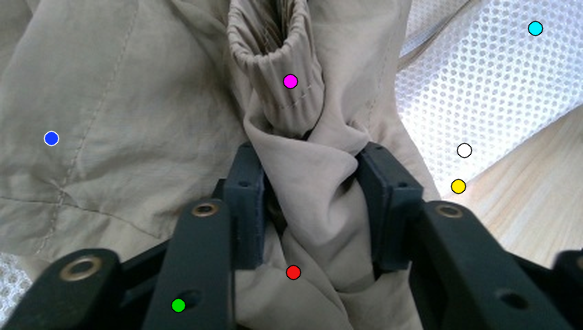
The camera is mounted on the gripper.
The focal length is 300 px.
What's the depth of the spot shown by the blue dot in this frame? 101 mm
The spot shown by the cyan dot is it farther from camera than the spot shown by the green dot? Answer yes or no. yes
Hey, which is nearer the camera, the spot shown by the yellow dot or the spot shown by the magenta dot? the spot shown by the magenta dot
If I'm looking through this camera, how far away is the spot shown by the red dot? 87 mm
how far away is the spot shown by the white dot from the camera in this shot 158 mm
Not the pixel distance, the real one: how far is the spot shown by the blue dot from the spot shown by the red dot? 93 mm
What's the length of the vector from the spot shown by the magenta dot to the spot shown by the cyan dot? 144 mm
